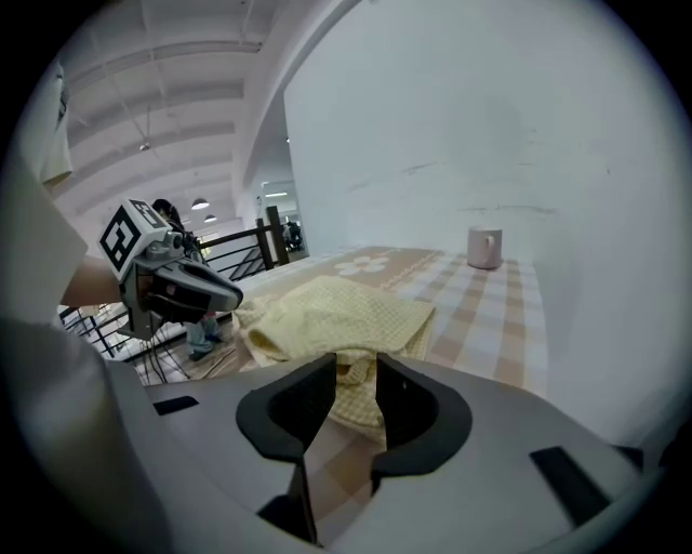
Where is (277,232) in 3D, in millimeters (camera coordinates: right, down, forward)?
(-1073, -627, 2207)

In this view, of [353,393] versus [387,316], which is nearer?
[353,393]

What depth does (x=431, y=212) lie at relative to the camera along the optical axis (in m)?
0.490

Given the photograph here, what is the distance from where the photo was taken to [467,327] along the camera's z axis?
0.178 metres

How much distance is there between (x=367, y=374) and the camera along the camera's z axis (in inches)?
5.70

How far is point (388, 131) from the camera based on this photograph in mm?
480

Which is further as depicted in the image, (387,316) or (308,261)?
(308,261)

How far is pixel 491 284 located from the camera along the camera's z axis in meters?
0.256

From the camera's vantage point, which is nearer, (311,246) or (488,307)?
(488,307)

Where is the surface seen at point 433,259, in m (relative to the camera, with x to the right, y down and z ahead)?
(0.235, -0.047, 0.441)

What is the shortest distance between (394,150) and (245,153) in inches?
116.84

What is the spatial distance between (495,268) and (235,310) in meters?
0.506

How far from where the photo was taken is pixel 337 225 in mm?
908

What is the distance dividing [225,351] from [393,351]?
0.248 m

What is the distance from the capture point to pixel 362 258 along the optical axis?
0.580 metres

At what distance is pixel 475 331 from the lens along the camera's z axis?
0.168 metres

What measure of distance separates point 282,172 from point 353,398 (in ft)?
17.588
